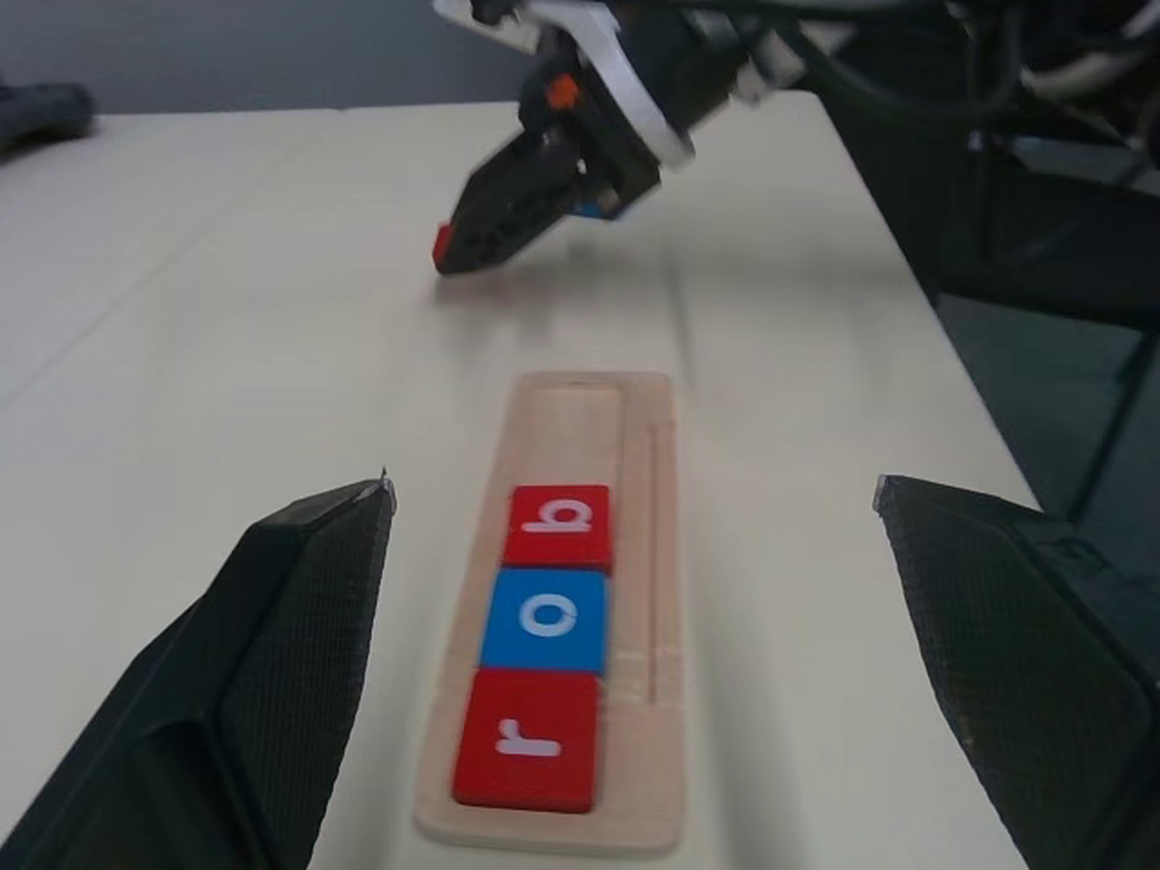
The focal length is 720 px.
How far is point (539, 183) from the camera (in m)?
0.284
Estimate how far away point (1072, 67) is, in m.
0.257
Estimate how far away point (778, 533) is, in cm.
21.6
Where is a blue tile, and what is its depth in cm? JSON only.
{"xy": [550, 615], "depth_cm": 18.4}
